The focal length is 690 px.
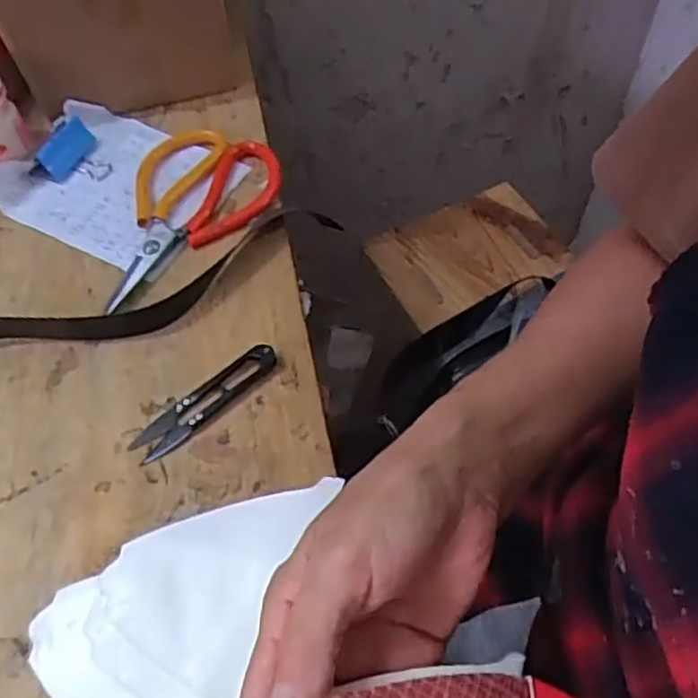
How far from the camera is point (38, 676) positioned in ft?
1.162

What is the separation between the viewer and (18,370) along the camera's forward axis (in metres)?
0.457

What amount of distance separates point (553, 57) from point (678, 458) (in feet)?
2.721

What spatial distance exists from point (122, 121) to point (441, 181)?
57.3cm

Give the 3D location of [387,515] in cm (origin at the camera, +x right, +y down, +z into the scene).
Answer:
(1.4, 5.9, 24.7)

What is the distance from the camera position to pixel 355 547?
241 mm

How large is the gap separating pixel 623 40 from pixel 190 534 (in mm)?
906

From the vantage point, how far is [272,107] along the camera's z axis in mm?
917

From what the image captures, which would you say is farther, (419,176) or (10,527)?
(419,176)

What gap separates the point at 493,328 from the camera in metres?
0.674

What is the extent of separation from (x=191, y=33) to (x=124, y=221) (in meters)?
0.187

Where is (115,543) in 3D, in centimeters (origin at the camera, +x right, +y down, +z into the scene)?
(-13.2, 11.0, 39.1)

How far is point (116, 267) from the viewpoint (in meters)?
0.505

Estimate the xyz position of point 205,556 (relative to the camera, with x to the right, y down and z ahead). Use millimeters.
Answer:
(-79, 114, 381)

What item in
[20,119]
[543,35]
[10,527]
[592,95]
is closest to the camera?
[10,527]

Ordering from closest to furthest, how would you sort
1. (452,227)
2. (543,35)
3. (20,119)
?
(20,119) → (452,227) → (543,35)

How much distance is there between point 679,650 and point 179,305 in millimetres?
355

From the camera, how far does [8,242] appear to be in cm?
51.9

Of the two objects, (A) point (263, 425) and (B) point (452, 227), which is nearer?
(A) point (263, 425)

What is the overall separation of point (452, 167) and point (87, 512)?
0.797 meters

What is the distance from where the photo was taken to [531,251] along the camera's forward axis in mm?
754

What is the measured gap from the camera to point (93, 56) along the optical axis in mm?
604

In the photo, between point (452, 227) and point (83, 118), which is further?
point (452, 227)
